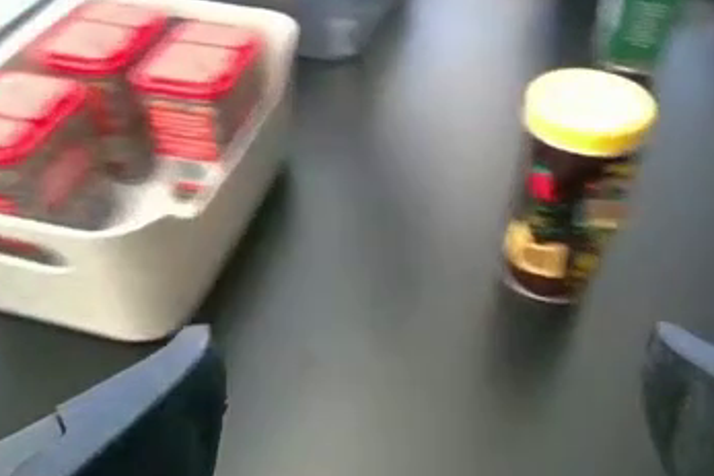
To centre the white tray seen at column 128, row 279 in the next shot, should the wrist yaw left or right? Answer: Left
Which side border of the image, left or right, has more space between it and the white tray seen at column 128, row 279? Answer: Right
